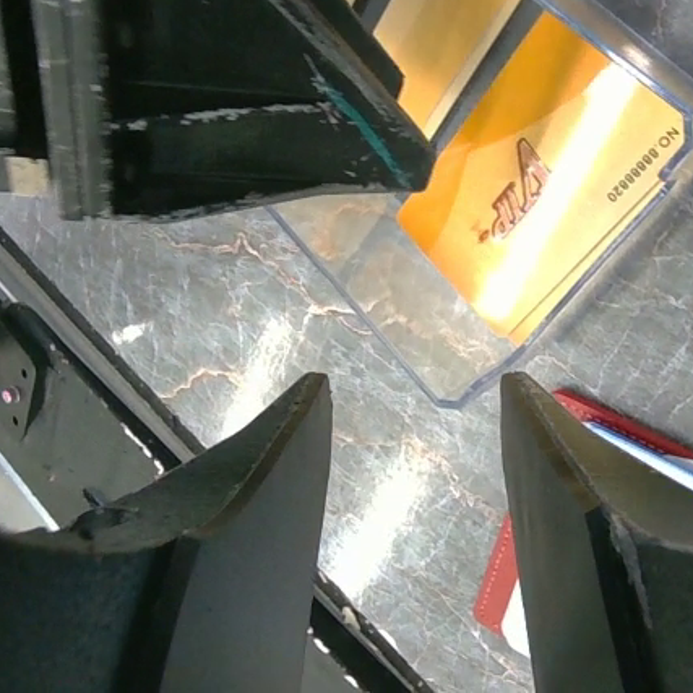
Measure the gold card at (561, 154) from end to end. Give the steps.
Real size ≈ 8.1 cm
Edges: (458, 289), (625, 72)
Size in pixels = √((625 − 458)² + (289 − 72)²) = 274 px
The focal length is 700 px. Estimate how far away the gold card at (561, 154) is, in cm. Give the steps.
Distance = focal length × real size ÷ size in pixels = 700 × 8.1 ÷ 274 = 20.7 cm
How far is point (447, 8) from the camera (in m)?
0.22
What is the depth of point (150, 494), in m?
0.09
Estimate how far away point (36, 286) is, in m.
0.41
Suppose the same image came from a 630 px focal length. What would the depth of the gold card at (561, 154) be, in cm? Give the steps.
Distance = focal length × real size ÷ size in pixels = 630 × 8.1 ÷ 274 = 18.6 cm
